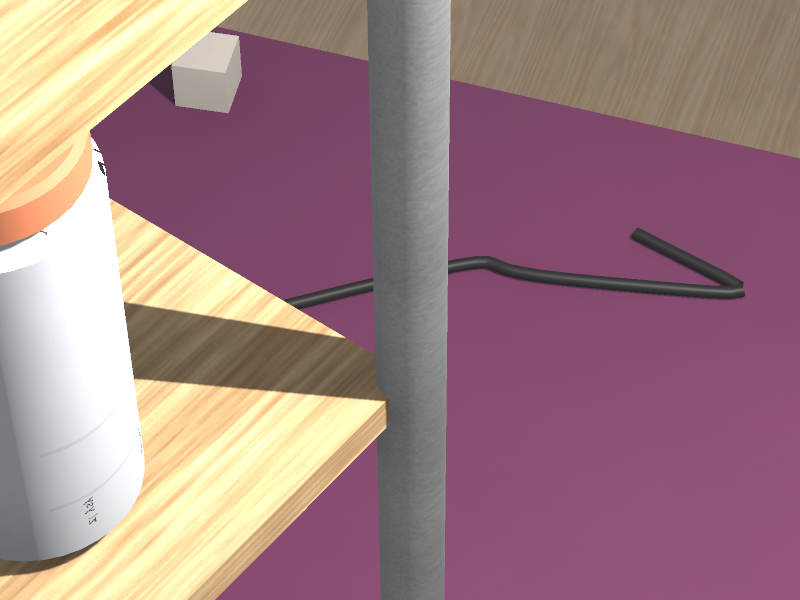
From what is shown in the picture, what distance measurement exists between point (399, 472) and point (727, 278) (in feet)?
1.08

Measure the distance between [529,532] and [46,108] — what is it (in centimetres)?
48.1

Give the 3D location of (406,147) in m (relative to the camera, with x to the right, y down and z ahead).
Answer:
(0.002, -0.040, 0.663)

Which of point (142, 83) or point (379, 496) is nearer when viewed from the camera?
point (142, 83)

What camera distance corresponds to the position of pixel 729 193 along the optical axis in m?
1.10

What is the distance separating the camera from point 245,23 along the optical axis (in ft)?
8.10

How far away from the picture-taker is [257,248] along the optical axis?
108.1 centimetres

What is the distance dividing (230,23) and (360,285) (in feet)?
4.73

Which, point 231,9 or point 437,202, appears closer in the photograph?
point 231,9

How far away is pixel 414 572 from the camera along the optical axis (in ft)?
2.65

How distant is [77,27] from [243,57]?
61.3 cm

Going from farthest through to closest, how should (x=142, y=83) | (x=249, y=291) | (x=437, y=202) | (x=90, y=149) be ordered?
1. (x=249, y=291)
2. (x=437, y=202)
3. (x=90, y=149)
4. (x=142, y=83)

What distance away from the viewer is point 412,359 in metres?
0.73

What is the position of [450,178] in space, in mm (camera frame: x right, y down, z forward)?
(22, -54, 1109)

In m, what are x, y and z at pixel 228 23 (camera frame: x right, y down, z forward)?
(-0.169, -0.273, 2.468)

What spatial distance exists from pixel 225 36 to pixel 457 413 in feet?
0.74

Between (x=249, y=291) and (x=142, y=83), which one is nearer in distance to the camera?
(x=142, y=83)

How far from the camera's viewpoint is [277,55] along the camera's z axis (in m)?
1.16

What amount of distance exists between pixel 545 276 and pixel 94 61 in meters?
0.54

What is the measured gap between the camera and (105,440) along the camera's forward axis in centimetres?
67.9

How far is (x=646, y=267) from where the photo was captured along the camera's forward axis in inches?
42.22

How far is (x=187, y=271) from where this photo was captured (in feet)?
2.56

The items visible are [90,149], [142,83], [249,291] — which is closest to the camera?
[142,83]
